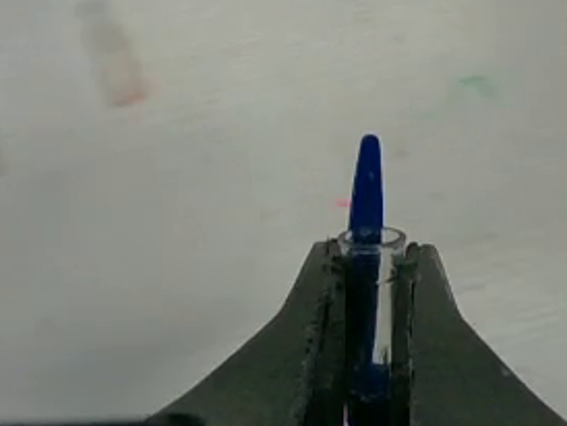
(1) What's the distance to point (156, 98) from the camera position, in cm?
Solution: 27.3 centimeters.
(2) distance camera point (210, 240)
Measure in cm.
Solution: About 27.5 centimeters.
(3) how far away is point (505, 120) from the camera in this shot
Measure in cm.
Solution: Roughly 29.3 centimeters.
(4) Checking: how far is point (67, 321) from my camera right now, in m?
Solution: Depth: 0.269 meters.
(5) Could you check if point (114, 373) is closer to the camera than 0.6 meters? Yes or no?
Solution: yes
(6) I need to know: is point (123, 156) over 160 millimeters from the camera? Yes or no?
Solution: yes
